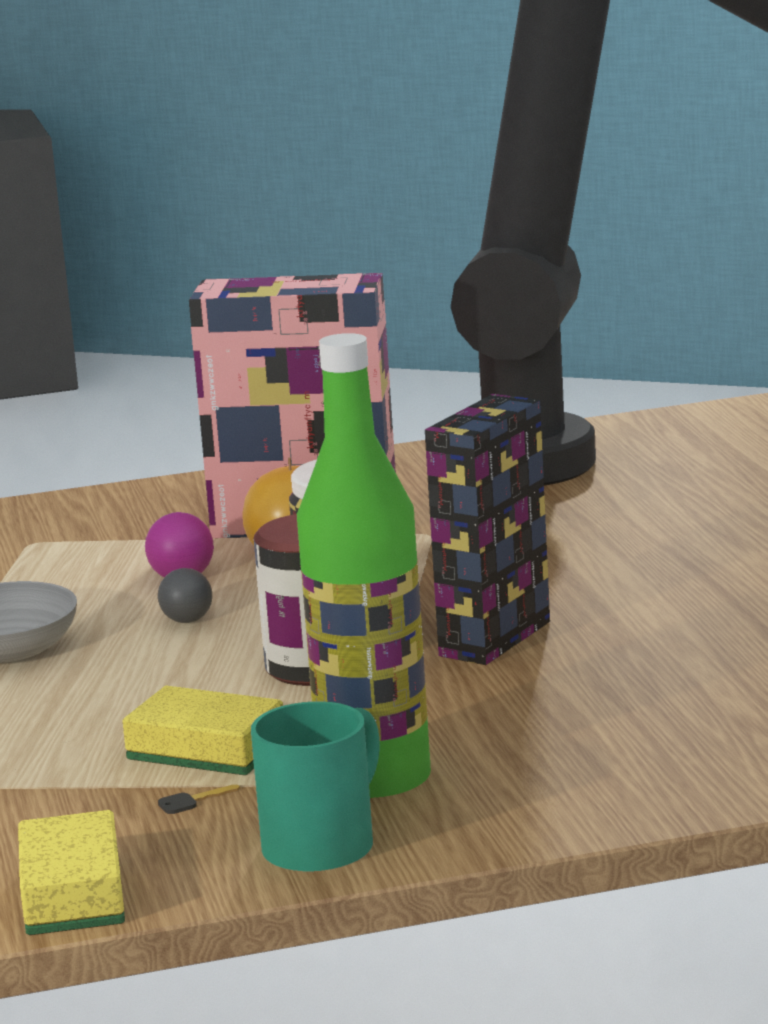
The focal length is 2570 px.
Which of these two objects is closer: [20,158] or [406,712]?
[406,712]

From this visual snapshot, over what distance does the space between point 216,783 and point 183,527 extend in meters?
0.386

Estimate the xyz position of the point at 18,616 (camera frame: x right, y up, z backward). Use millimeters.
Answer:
(-286, -82, -2010)

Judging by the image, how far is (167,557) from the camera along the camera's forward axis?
206.4 centimetres

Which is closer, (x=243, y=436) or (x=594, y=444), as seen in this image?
(x=243, y=436)

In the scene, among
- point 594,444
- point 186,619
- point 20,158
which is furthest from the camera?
point 20,158

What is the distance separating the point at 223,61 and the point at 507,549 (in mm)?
3346

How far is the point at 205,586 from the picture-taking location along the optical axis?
1.990 meters

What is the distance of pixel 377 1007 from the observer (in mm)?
2798

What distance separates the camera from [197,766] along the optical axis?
1.745 meters

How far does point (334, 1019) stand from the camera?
9.119ft

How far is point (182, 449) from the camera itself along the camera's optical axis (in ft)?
15.562

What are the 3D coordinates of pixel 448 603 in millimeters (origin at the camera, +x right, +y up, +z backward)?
(47, -67, -1889)

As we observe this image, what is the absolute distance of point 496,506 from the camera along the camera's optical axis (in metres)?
1.869

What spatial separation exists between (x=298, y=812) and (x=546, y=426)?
0.764 meters

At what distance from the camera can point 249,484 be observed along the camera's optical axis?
216.8 cm

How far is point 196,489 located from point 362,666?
0.690 meters
